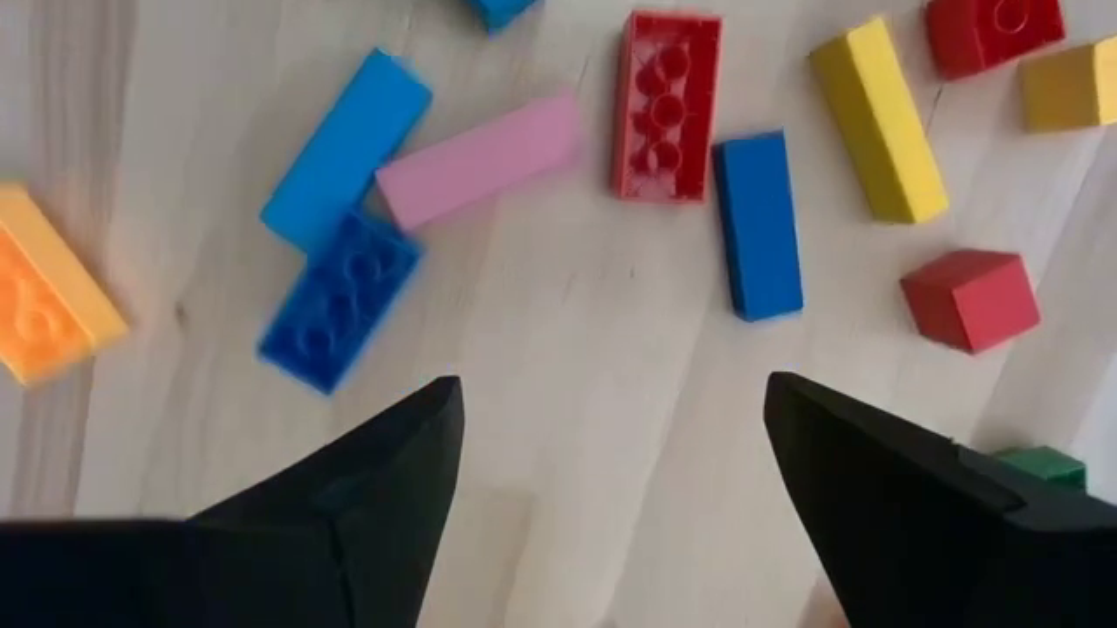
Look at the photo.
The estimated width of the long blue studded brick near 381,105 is 24 mm.
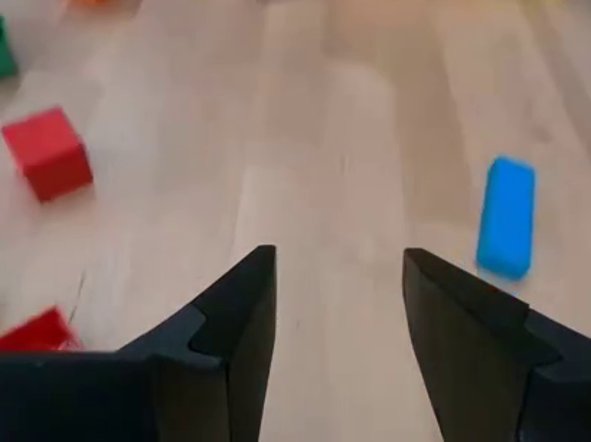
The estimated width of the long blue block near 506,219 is 29 mm.
